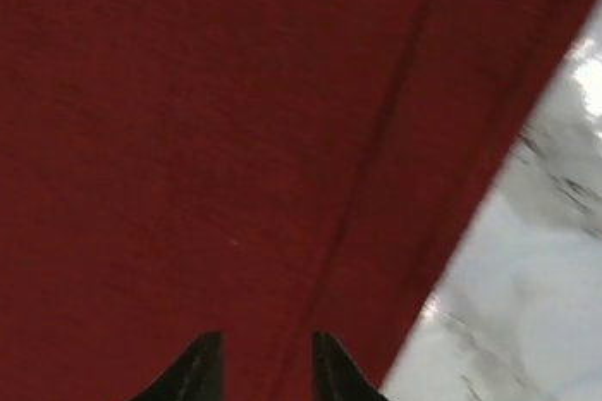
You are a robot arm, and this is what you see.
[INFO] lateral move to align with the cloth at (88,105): left by 5.2 centimetres
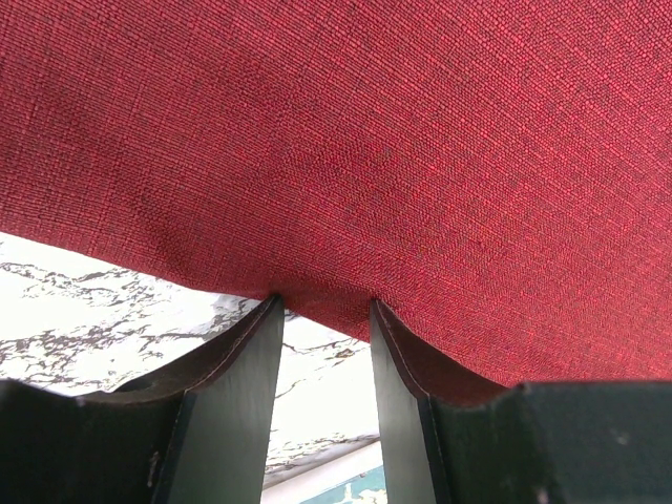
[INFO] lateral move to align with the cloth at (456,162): right by 4.6 centimetres
